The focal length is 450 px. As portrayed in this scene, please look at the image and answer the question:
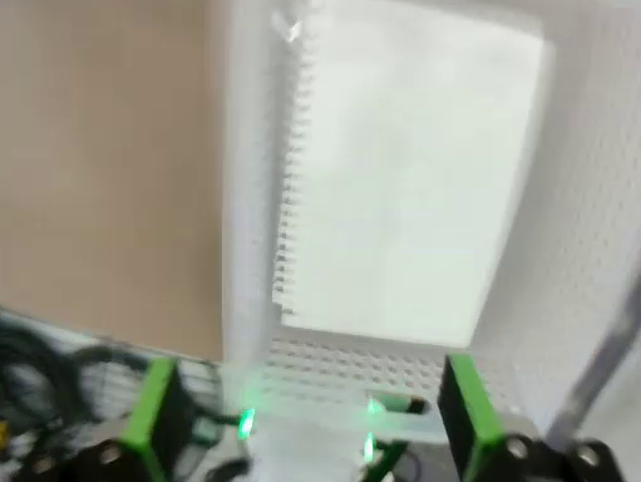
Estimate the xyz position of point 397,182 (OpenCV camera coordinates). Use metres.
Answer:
(0.047, -0.036, 0.276)

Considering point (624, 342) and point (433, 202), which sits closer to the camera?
point (433, 202)

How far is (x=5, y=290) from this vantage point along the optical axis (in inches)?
13.93

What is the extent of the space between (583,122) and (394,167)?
125mm

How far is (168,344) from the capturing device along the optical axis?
35.6 centimetres

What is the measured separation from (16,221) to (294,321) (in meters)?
0.244

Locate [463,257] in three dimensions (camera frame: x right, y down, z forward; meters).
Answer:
(0.096, 0.011, 0.296)

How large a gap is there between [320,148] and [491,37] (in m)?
0.120

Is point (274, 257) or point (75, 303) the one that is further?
point (75, 303)

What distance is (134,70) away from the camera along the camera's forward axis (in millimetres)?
257

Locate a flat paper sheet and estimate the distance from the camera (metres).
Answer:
(409, 161), 0.269 metres

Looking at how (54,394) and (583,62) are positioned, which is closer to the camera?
(583,62)

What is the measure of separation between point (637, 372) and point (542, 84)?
1.526m

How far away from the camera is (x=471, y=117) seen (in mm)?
252

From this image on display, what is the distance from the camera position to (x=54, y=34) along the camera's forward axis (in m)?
0.247

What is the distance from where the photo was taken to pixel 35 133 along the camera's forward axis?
0.923 ft

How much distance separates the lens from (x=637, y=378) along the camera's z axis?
49.79 inches

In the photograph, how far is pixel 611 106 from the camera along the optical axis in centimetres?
21.8
